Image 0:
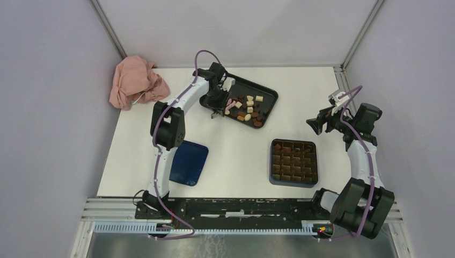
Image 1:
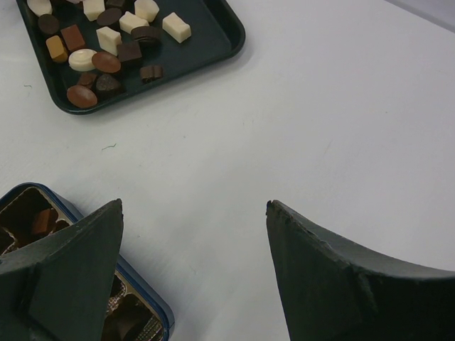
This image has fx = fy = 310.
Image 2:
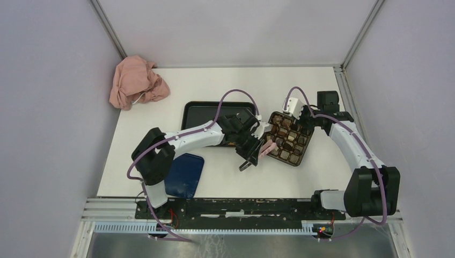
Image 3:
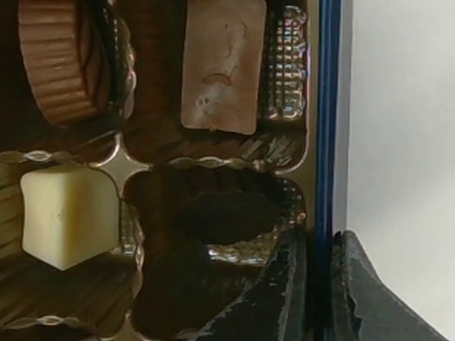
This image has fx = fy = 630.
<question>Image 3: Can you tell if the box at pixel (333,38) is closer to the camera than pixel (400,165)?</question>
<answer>yes</answer>
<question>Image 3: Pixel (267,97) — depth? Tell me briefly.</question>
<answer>16.7cm, roughly.</answer>
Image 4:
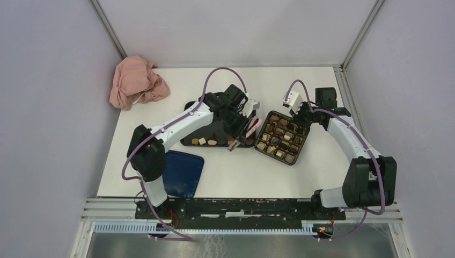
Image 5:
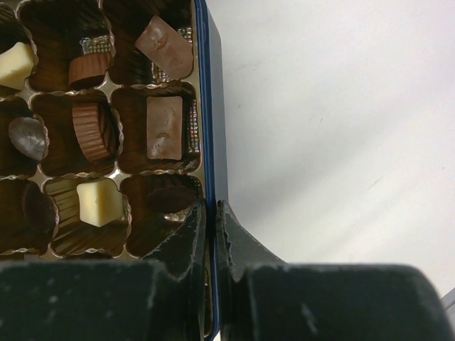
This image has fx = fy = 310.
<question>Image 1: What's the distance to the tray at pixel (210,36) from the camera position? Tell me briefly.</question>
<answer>I'd say 39.7cm.</answer>
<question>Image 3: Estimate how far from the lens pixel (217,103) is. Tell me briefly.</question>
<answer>That's 16.5cm.</answer>
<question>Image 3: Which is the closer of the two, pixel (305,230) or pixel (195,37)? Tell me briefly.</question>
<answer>I'd say pixel (305,230).</answer>
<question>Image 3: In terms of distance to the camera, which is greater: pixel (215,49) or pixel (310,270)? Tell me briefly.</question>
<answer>Pixel (215,49) sits farther back.</answer>
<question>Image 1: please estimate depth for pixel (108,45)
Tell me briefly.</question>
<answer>Looks like 36.1cm.</answer>
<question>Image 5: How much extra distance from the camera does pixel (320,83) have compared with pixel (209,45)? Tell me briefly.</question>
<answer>It's 14.7cm deeper.</answer>
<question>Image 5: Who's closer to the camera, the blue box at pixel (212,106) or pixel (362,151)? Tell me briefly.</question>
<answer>The closer one is the blue box at pixel (212,106).</answer>
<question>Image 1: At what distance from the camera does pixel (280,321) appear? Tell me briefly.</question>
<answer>Depth: 28.4cm.</answer>
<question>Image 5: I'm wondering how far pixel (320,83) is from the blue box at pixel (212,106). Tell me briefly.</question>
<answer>~17.7cm</answer>
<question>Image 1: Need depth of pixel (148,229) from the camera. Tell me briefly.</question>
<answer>Its depth is about 30.2cm.</answer>
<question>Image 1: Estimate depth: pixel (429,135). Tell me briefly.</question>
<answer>Roughly 37.2cm.</answer>
